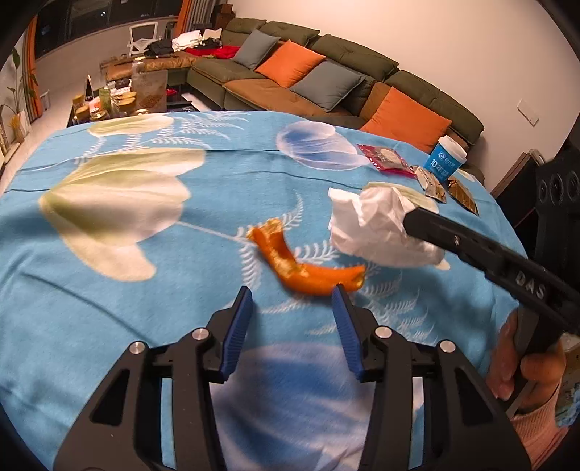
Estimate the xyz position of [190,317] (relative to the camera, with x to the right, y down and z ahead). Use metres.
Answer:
(-0.057, 0.047, 0.109)

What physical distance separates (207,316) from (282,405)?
2.58 inches

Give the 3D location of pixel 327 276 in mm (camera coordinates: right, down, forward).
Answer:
(22, 26, 134)

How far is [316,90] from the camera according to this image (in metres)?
1.254

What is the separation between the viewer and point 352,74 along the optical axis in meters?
1.136

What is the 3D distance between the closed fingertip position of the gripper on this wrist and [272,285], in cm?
1.4

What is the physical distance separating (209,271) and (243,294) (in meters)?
0.032

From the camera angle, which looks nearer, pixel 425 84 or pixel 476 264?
pixel 476 264

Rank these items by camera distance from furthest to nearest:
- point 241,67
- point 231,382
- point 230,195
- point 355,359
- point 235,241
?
point 241,67
point 230,195
point 235,241
point 231,382
point 355,359

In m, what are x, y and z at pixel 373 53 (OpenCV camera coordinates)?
(0.583, -1.295, 1.122)

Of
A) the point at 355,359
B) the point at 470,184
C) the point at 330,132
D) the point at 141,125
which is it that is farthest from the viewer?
the point at 470,184

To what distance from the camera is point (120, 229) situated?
4.76 inches

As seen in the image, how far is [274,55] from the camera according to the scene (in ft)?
4.536

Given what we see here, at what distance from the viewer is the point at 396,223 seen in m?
0.128

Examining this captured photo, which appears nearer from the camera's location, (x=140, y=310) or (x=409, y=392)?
(x=409, y=392)

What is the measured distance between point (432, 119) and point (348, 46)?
35.71 inches

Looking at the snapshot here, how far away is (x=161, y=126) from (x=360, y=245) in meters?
0.243

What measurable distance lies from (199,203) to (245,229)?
0.042m

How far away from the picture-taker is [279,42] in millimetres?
1402

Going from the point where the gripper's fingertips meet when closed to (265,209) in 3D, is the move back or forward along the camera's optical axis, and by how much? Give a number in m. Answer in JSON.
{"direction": "forward", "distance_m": 0.040}

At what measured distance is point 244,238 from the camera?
151 mm

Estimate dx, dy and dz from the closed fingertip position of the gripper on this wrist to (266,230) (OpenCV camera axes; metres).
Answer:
(-0.016, -0.036, 0.009)

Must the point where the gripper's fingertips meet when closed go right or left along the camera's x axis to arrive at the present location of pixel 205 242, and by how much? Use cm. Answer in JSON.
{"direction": "left", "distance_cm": 5.7}

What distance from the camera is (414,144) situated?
1016mm

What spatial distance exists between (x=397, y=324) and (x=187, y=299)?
14.4cm

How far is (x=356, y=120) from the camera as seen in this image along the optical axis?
1.260 m

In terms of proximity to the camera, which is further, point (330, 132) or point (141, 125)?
point (330, 132)
